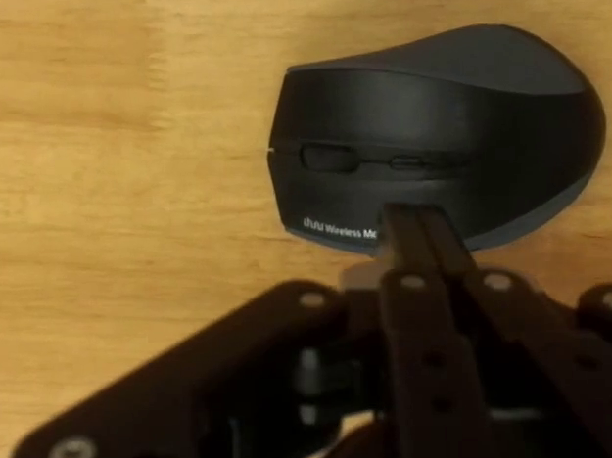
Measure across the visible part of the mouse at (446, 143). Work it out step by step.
Physical size ≈ 10.2 cm
Edge pixels: (274, 184), (602, 108)
Apparent size = √((602 − 274)² + (184 − 108)²) = 337 px
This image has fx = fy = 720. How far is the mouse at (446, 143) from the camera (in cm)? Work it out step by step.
Distance = focal length × physical size / apparent size = 720 × 10.2 / 337 = 21.8 cm
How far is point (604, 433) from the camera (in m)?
0.084
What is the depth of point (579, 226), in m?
0.244
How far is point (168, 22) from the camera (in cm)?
23.6
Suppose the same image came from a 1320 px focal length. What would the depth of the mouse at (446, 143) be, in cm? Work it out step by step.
Distance = focal length × physical size / apparent size = 1320 × 10.2 / 337 = 40.0 cm
